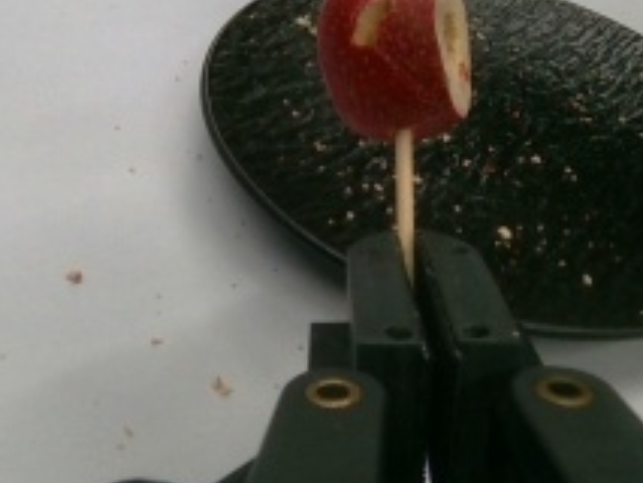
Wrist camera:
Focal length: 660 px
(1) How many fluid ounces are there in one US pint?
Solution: 16 US fluid ounces
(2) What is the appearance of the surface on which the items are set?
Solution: It is a white surface with some crumbs on it.
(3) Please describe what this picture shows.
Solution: A dark gripper holds a thin wooden stick with a piece of red-skinned food on its end, above a black plate scattered with crumbs.
(4) distance from the black plate at pixel (605, 161) to point (354, 363) in millimeters?
Solution: Looks like 199 mm.
(5) How far is point (357, 31) from point (243, 451) in millimeters?
Solution: About 108 mm, straight-line.
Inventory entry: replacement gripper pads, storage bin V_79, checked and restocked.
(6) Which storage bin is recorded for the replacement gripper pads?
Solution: Storage bin V_79
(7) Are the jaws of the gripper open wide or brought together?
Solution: The jaws are brought together, pinching a thin stick.
